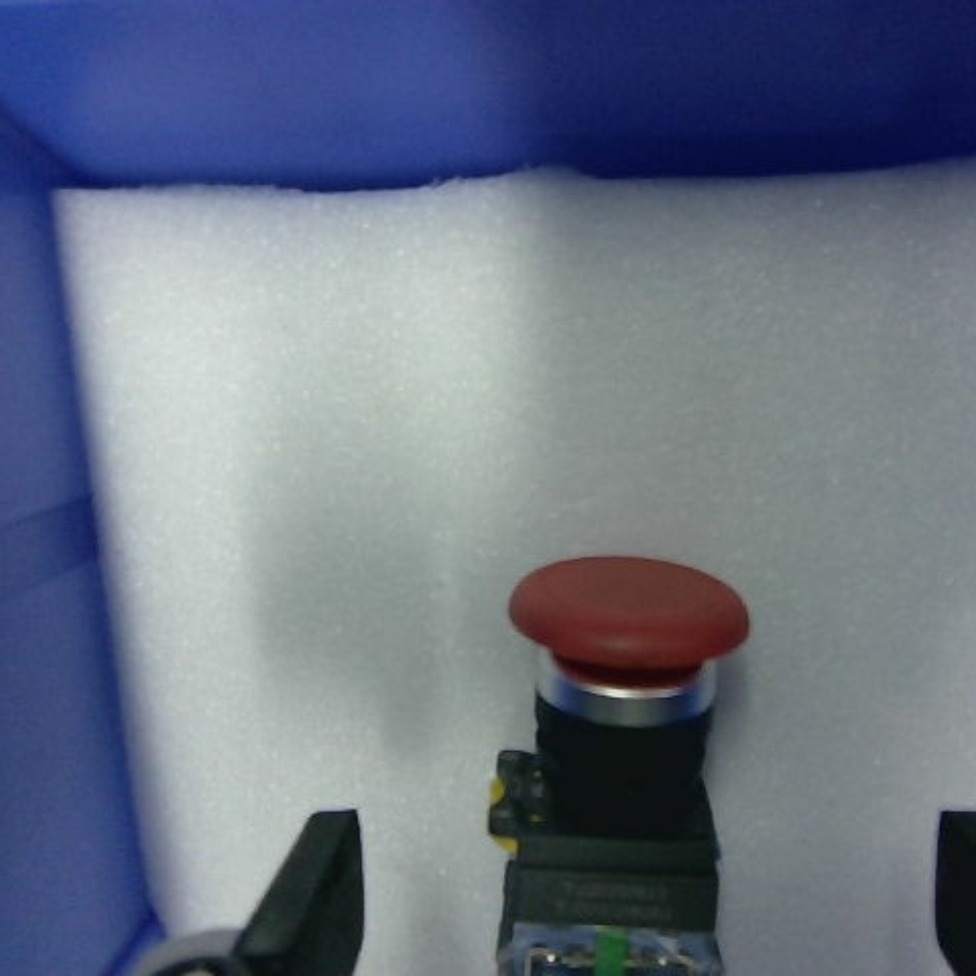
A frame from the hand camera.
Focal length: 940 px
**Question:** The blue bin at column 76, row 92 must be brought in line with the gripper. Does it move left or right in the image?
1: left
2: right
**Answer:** 2: right

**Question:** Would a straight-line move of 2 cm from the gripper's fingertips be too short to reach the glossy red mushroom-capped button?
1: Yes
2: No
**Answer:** 1: Yes

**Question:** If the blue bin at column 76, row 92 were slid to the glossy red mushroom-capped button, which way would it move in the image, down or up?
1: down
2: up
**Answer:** 1: down

